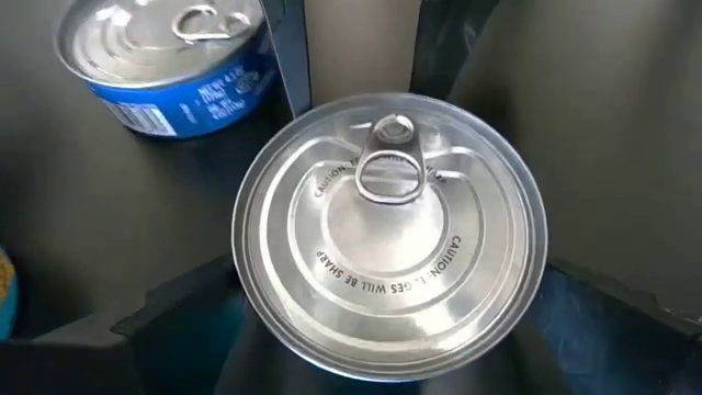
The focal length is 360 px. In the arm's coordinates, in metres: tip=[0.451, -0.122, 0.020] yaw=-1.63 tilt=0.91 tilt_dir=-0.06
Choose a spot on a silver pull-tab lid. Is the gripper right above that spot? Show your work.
Silver pull-tab lid: pixel (393, 143)
Spot straight below the gripper: (387, 263)
Offset right in the image ~ 0.002 m
Offset up in the image ~ 0.025 m
Image right, in the arm's axes = (cos(yaw), sin(yaw)) = (cos(-1.63), sin(-1.63)) = (-0.059, -0.998)
Image up, in the arm's axes = (-sin(yaw), cos(yaw)) = (0.998, -0.059)
Move = offset right * image right + offset up * image up = 0.002 * (-0.059, -0.998) + 0.025 * (0.998, -0.059) = (0.025, -0.003) m
Goal = tip + move = (0.451, -0.122) + (0.025, -0.003) = (0.476, -0.125) m
Distance to move = sqrt(0.025**2 + (-0.003)**2) = 0.025 m
Lined up (within 0.02 m)? 0.025 >= 0.02, so no
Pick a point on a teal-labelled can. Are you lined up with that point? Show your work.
Teal-labelled can: pixel (8, 275)
Spot straight below the gripper: (387, 263)
Offset right in the image ~ -0.127 m
Offset up in the image ~ 0.000 m
Image right, in the arm's axes = (cos(yaw), sin(yaw)) = (cos(-1.63), sin(-1.63)) = (-0.059, -0.998)
Image up, in the arm's axes = (-sin(yaw), cos(yaw)) = (0.998, -0.059)
Move = offset right * image right + offset up * image up = -0.127 * (-0.059, -0.998) + 0.000 * (0.998, -0.059) = (0.007, 0.127) m
Goal = tip + move = (0.451, -0.122) + (0.007, 0.127) = (0.458, 0.005) m
Distance to move = sqrt(0.007**2 + 0.127**2) = 0.127 m
Lined up (within 0.02 m)? 0.127 >= 0.02, so no
